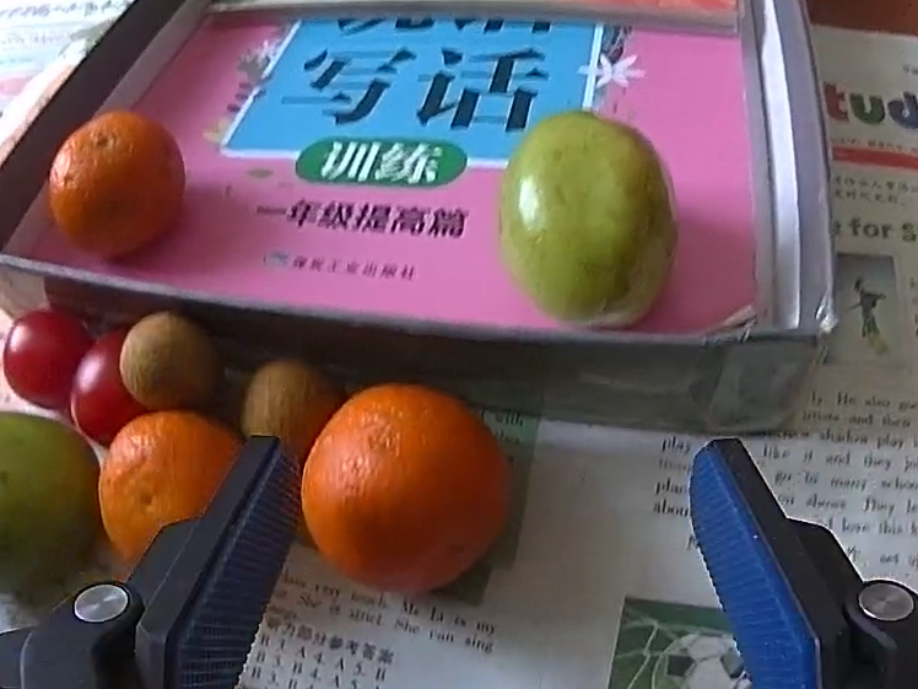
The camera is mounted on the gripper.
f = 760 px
Operator: Which would survive longer if the image were gradually cropped from the right: the green fruit at x=588, y=226 or the orange at x=404, y=491?
Robot: the orange
Operator: To slide the orange at x=404, y=491 horizontally in the image until it touches the green fruit at x=588, y=226, which way does the orange at x=404, y=491 move, left or right?
Robot: right
